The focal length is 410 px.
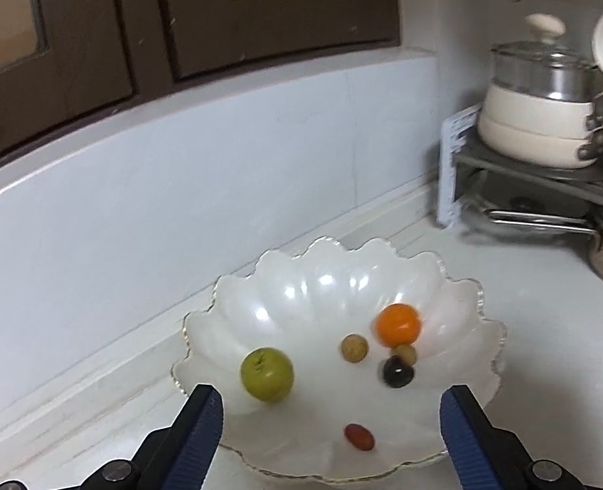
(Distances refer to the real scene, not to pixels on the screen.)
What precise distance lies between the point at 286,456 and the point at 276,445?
2.1cm

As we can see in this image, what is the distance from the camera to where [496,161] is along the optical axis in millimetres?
457

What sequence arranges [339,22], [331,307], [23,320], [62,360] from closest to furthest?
[23,320] < [62,360] < [331,307] < [339,22]

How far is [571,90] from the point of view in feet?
1.234

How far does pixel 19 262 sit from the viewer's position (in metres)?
0.283

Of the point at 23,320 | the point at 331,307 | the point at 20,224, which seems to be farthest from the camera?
the point at 331,307

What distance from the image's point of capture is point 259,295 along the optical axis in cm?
42.7

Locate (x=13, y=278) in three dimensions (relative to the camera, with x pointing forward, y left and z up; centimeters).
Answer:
(28.2, 24.9, -2.1)

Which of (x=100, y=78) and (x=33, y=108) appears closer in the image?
(x=33, y=108)

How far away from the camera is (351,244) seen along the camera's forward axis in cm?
52.6

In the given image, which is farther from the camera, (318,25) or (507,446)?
(318,25)

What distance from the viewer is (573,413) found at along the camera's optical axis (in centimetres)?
28.6

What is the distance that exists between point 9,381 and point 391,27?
660 mm

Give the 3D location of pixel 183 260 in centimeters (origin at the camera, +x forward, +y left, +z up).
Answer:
(39.4, 11.9, -1.4)

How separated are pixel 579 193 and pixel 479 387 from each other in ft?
0.906

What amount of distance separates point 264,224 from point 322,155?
10.5 centimetres

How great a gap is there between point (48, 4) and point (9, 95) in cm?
9.1

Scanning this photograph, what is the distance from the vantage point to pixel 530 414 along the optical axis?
0.979 feet

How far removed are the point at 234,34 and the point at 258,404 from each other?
0.383m

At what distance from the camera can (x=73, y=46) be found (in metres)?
0.304

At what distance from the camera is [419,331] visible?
1.235 ft

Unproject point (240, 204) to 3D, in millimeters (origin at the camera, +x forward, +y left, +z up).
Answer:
(414, 63, 42)
